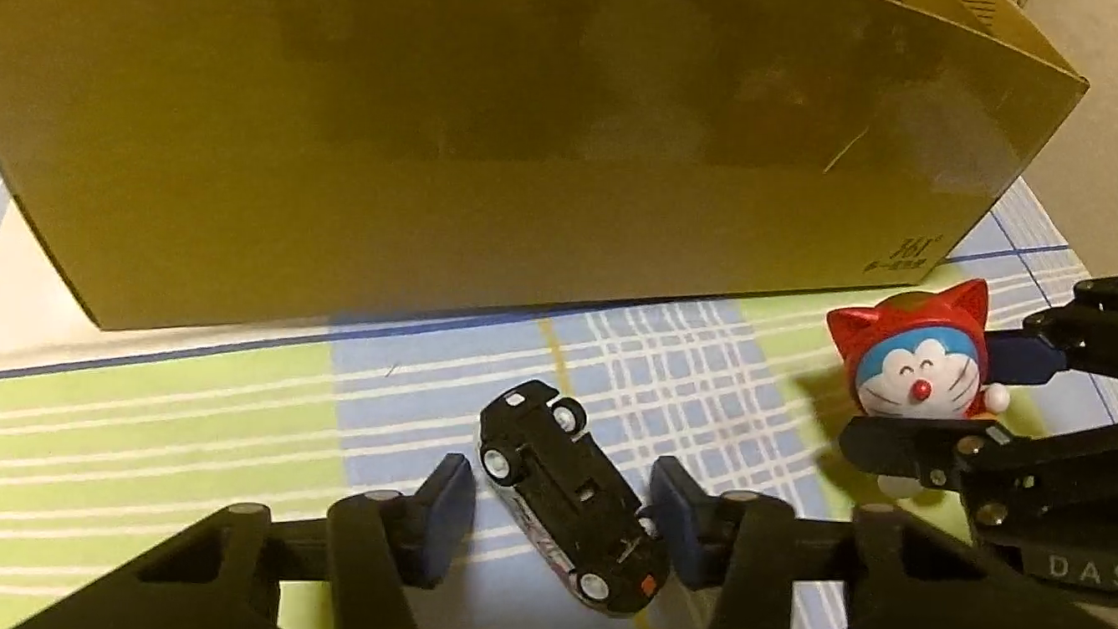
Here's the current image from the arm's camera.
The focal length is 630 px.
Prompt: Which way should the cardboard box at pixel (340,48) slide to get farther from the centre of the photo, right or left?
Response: left

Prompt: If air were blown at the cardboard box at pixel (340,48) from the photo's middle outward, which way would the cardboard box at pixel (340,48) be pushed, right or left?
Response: left

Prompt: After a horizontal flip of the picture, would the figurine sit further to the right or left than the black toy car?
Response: left

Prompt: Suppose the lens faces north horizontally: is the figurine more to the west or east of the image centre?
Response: east

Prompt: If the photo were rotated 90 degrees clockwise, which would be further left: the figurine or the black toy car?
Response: the black toy car

